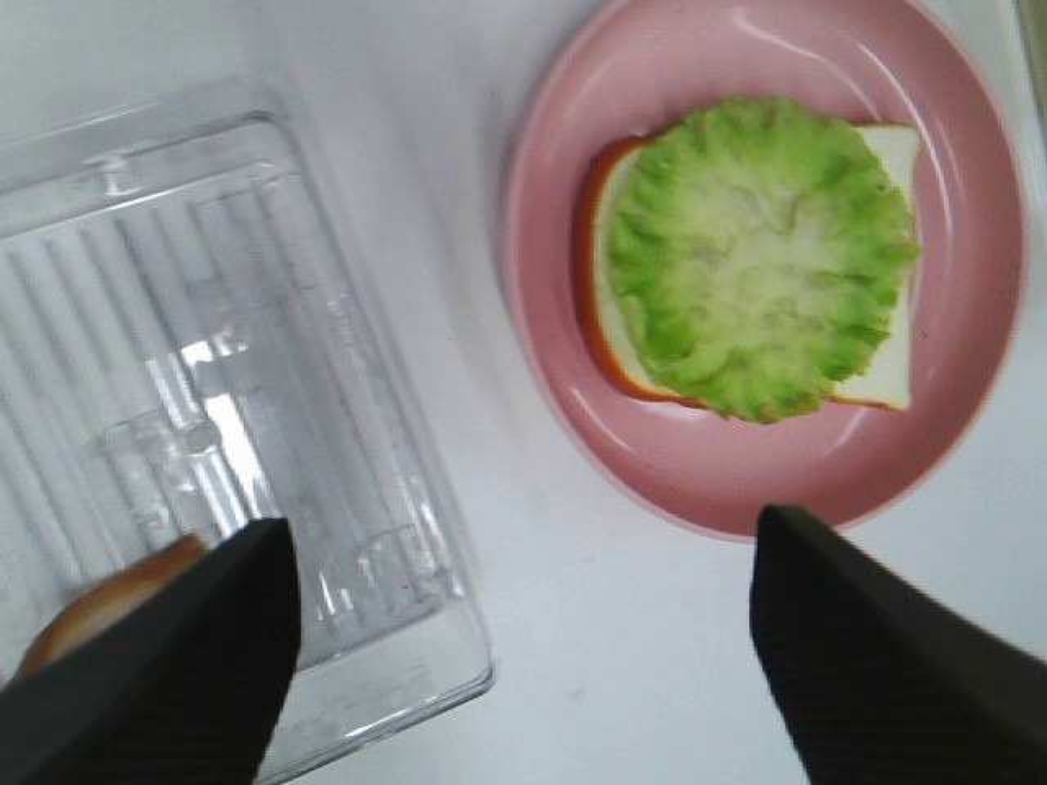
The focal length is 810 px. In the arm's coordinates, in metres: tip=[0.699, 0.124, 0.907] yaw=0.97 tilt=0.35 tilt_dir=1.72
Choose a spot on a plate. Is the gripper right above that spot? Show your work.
Plate: at (867, 61)
Spot straight below the gripper: (383, 384)
Gap right in the picture: about 0.182 m
Gap up in the picture: about 0.122 m
Picture right, in the arm's axes = (cos(yaw), sin(yaw)) = (cos(0.97), sin(0.97)) = (0.565, 0.825)
Picture up, in the arm's axes = (-sin(yaw), cos(yaw)) = (-0.825, 0.565)
Move = gap right * picture right + gap up * picture up = 0.182 * (0.565, 0.825) + 0.122 * (-0.825, 0.565) = (0.002, 0.219) m
Goal = tip + move = (0.699, 0.124) + (0.002, 0.219) = (0.701, 0.343) m
Distance to move = sqrt(0.002^2 + 0.219^2) = 0.219 m
Lined up (within 0.02 m)? 0.219 >= 0.02, so no
